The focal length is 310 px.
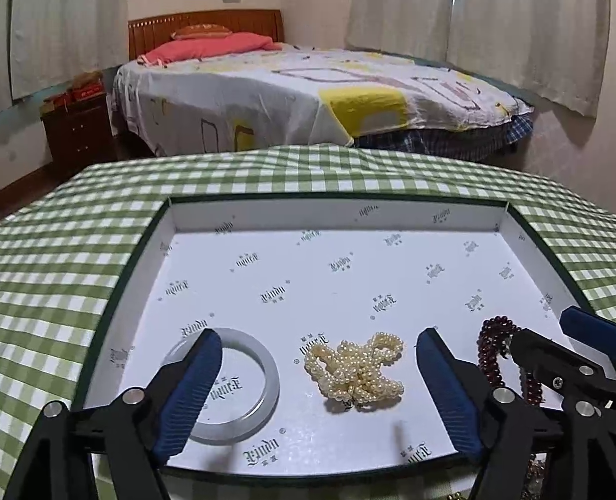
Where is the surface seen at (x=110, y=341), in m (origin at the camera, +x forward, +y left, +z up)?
(0.150, 0.117, -0.054)

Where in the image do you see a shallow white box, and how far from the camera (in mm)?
(334, 211), 267 mm

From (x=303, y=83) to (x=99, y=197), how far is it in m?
0.410

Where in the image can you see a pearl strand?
[356, 372]

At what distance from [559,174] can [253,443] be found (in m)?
1.828

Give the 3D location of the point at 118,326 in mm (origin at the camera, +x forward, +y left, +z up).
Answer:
(162, 118, -47)

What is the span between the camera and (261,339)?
18.4cm

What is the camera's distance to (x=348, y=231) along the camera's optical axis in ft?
0.895

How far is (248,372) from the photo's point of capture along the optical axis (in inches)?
6.53

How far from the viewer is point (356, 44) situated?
1791 mm

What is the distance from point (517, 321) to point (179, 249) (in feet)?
0.917

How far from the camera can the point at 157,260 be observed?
22.7cm

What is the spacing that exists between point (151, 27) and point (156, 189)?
2.236m

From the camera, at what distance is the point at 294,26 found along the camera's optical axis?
2.195m

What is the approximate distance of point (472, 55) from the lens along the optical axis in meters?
1.264

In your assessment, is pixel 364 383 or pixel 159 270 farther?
pixel 159 270

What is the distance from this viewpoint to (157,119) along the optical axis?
108.5 centimetres

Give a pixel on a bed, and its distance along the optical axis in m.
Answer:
[320, 96], 0.460 m

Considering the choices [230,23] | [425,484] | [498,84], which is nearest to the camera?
[425,484]

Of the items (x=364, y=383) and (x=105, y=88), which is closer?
(x=364, y=383)

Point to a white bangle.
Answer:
[247,387]
